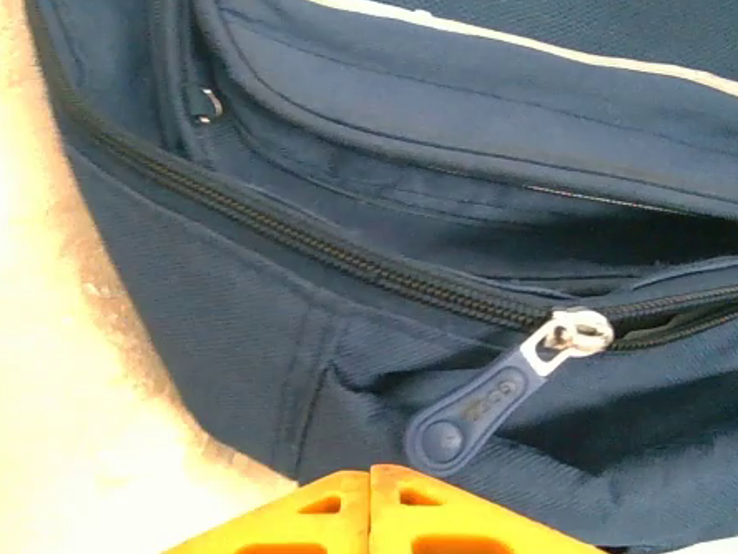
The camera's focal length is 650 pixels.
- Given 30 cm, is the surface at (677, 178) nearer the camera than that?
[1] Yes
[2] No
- 1
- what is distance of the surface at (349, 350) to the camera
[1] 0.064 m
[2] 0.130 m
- 2
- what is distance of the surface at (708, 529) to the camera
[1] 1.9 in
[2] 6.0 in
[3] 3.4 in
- 2
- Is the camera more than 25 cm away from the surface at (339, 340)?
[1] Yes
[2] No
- 2
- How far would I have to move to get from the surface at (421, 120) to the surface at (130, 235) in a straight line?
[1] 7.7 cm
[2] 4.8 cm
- 1
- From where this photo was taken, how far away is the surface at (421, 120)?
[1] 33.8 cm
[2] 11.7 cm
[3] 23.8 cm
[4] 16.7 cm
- 4
